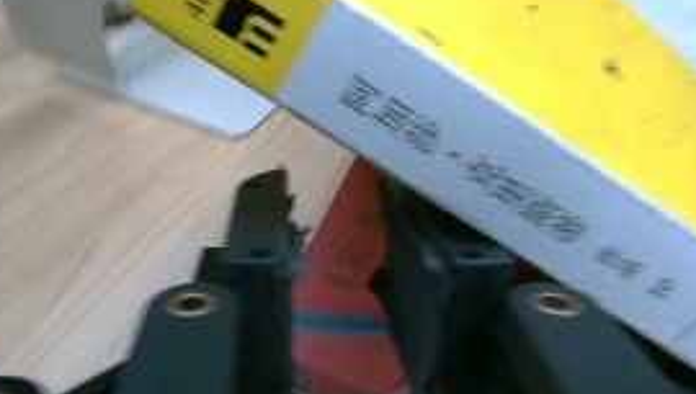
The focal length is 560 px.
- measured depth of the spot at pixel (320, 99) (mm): 90
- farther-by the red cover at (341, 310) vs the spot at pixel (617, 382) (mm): 100
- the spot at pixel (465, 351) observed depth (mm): 86
